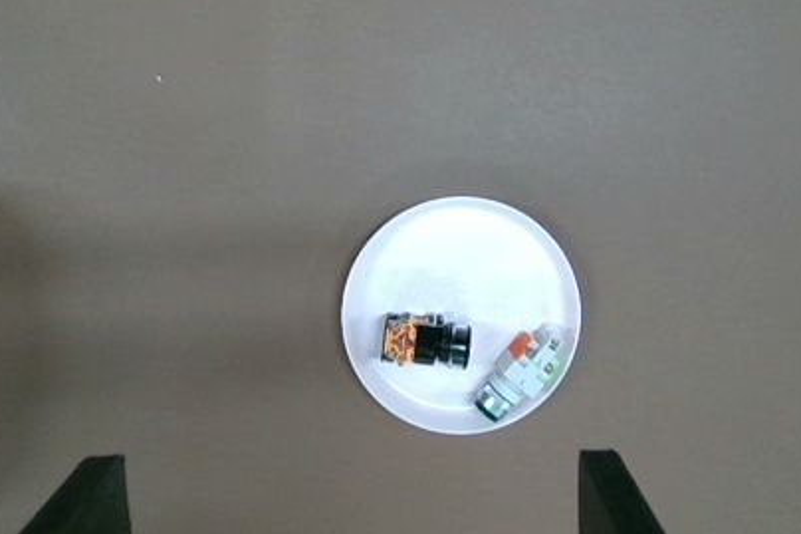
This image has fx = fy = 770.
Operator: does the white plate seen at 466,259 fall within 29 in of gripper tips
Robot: Yes
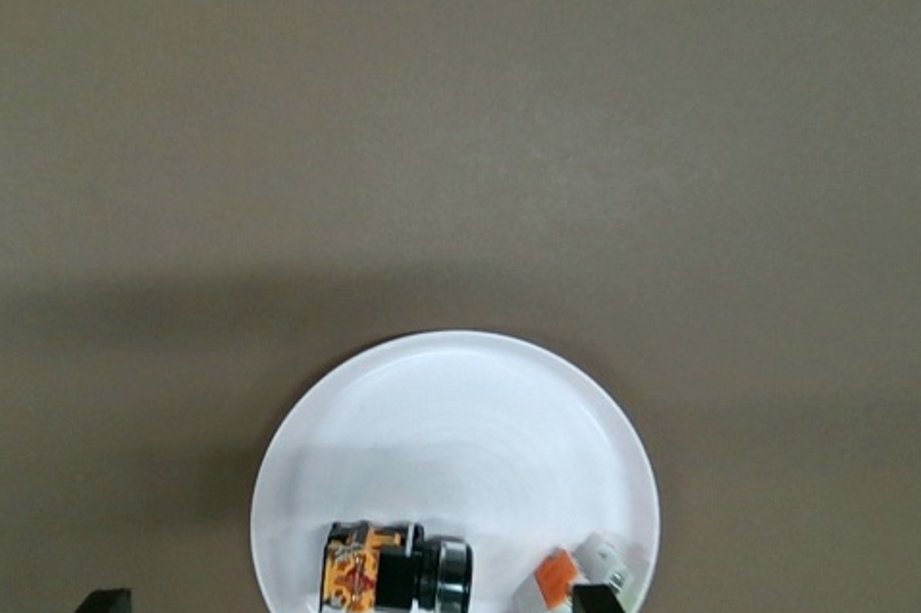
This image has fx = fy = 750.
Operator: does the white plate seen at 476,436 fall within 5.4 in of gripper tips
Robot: No
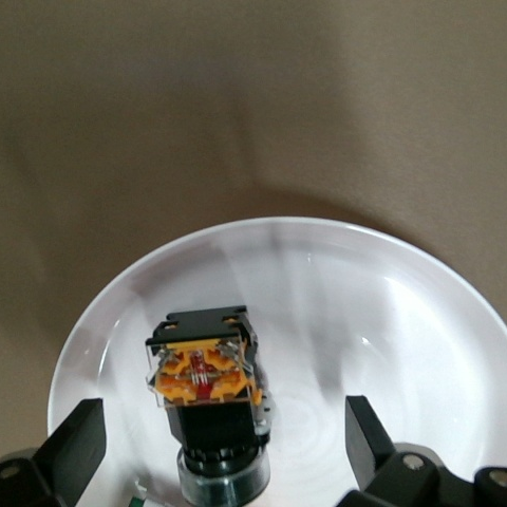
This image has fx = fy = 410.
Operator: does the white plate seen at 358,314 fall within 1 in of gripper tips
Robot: No
